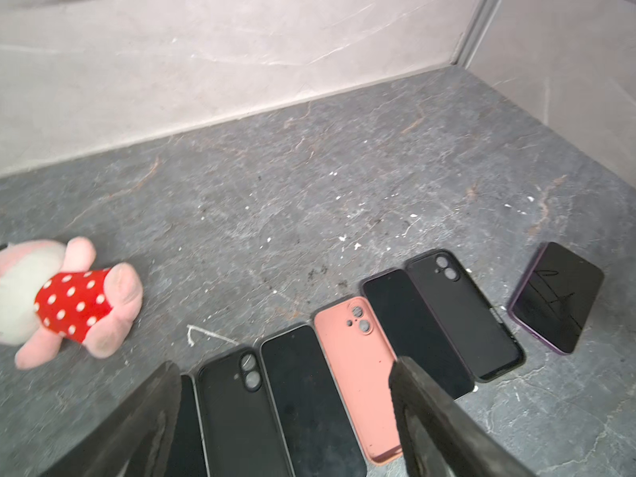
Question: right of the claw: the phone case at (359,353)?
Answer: yep

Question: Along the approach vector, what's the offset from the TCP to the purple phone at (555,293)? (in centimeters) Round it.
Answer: about 22 centimeters

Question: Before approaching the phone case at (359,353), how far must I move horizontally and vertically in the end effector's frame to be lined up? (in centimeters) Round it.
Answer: 9 centimeters right, 18 centimeters down

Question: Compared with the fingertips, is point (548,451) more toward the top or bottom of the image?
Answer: bottom

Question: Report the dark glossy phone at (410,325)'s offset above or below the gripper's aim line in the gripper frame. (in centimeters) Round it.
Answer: 16 centimeters down

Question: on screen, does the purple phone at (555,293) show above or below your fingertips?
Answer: above

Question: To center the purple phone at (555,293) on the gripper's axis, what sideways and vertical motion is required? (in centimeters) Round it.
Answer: 36 centimeters right, 15 centimeters down

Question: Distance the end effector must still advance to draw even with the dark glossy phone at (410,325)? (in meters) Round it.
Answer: about 0.18 meters

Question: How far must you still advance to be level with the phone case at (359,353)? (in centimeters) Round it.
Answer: about 16 centimeters

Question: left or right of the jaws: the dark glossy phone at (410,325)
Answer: right

